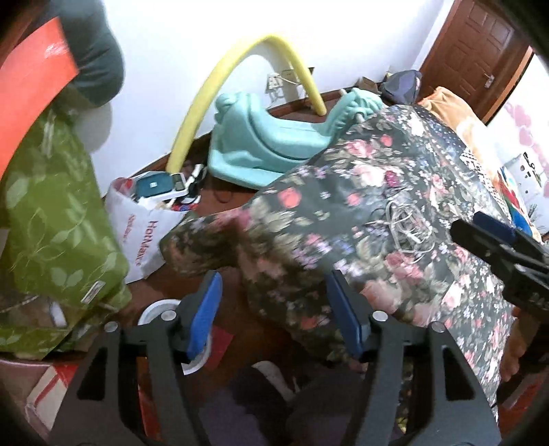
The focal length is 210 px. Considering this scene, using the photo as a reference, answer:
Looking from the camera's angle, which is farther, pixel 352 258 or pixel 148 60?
pixel 148 60

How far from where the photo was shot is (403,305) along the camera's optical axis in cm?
18.6

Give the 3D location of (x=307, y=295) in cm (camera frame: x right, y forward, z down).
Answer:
(3.9, 23.7, 8.8)

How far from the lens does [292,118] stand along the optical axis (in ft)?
3.412

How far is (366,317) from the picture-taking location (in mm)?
74

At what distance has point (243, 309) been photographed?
24.44 inches

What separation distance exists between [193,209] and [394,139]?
63.3 centimetres

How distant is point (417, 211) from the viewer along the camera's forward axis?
267 millimetres

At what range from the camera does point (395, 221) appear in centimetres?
24.9

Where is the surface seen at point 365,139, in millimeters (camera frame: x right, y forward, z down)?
(164, 338, -148)

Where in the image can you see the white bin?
[156, 308]

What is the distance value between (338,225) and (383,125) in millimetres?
254

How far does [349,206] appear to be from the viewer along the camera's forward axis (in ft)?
0.830

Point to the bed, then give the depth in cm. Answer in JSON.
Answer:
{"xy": [394, 191], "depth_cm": 26.3}

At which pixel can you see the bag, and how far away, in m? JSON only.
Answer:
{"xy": [144, 233], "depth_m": 0.507}

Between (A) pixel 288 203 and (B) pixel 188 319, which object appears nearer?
(B) pixel 188 319

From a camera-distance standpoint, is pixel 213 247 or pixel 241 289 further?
pixel 241 289

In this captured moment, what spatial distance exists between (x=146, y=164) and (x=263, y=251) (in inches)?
28.33

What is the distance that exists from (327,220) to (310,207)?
0.082ft

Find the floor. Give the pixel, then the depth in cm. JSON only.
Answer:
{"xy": [226, 202], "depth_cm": 76.8}

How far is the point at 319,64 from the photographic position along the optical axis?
89.0 centimetres
